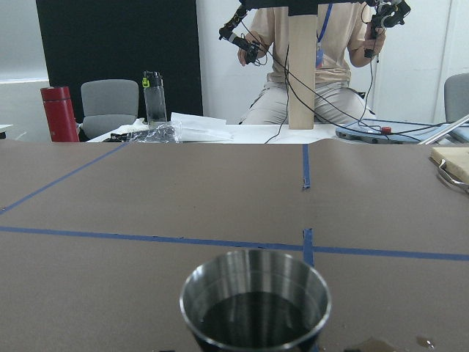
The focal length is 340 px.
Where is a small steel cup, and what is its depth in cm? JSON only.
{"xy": [248, 301], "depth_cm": 13.1}
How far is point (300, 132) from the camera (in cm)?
125.8
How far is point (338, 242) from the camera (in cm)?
35.1
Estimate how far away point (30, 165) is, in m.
0.651
